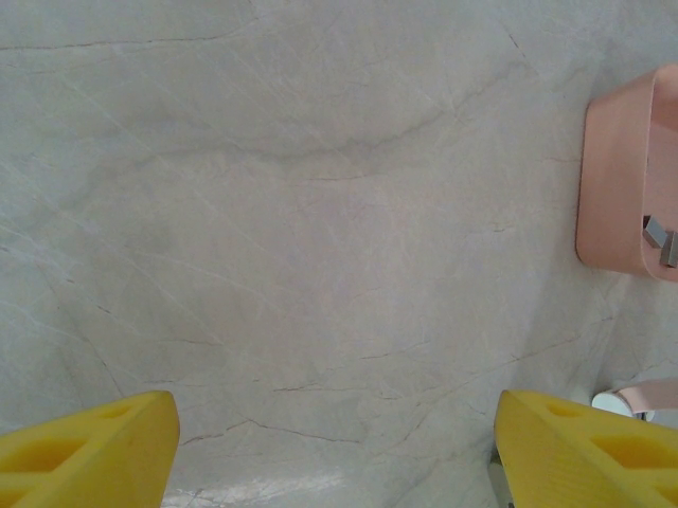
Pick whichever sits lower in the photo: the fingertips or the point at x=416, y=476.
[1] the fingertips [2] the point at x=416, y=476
[2] the point at x=416, y=476

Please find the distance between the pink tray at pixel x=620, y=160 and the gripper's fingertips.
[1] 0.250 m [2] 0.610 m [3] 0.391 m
[1] 0.250 m

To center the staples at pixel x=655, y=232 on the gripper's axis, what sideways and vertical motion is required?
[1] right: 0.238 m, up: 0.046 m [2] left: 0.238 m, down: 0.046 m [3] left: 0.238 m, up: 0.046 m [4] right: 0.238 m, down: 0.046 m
[4] right: 0.238 m, down: 0.046 m

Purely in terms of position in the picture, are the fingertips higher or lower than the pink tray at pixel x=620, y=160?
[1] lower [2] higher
[1] lower

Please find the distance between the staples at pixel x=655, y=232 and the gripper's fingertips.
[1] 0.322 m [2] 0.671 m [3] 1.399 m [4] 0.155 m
[1] 0.322 m

